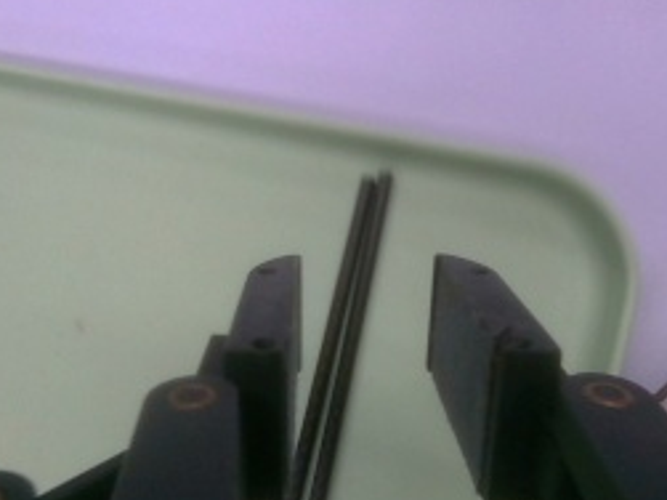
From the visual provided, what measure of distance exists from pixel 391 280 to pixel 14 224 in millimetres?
136

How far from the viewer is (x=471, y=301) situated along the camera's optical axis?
83 mm

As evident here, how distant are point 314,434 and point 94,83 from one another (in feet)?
0.453

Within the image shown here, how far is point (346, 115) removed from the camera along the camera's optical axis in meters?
0.181

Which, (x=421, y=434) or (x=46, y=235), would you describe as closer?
(x=421, y=434)

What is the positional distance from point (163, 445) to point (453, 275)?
0.167ft

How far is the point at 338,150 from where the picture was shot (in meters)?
0.178

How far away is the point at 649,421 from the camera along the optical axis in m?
0.063

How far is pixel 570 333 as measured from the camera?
15.6 cm

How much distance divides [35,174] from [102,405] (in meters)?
0.086

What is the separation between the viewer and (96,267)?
19.2cm

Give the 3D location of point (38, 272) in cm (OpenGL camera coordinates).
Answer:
(-10.3, -0.8, -19.7)

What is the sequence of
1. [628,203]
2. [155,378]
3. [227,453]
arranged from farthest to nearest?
[155,378] > [628,203] > [227,453]

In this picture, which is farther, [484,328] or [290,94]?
[290,94]

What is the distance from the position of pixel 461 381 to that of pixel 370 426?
8.7 centimetres

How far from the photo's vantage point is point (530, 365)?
0.071m

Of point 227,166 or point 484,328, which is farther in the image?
point 227,166

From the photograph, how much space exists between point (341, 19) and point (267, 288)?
125 mm

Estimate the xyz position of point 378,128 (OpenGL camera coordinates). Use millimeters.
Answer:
(13, 36, -176)

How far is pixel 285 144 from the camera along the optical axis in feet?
0.598

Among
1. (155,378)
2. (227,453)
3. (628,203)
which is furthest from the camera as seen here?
(155,378)

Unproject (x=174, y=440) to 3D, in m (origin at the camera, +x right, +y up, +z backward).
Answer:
(-0.018, -0.021, -0.063)

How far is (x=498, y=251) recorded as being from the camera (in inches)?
6.42
